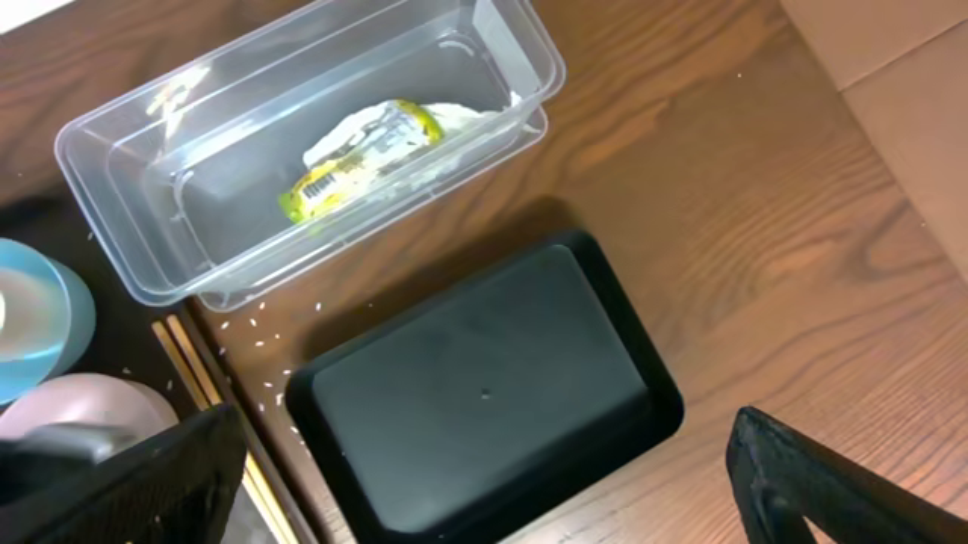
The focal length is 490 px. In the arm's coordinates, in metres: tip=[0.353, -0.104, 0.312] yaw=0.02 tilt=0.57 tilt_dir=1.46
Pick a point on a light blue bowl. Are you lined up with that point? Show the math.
Light blue bowl: at (46, 363)
Spot straight below the gripper: (449, 363)
Offset right in the picture ≈ -0.291 m
Offset up in the picture ≈ 0.001 m
Picture right, in the arm's axes = (cos(yaw), sin(yaw)) = (cos(0.02), sin(0.02)) = (1.000, 0.020)
Picture up, in the arm's axes = (-sin(yaw), cos(yaw)) = (-0.020, 1.000)
Move = offset right · picture right + offset up · picture up = -0.291 · (1.000, 0.020) + 0.001 · (-0.020, 1.000) = (-0.291, -0.005) m
New position = tip + move = (0.353, -0.104) + (-0.291, -0.005) = (0.062, -0.109) m
Distance to move = √((-0.291)² + (-0.005)²) = 0.291 m
Lined up (within 0.02 m)? 0.291 ≥ 0.02, so no
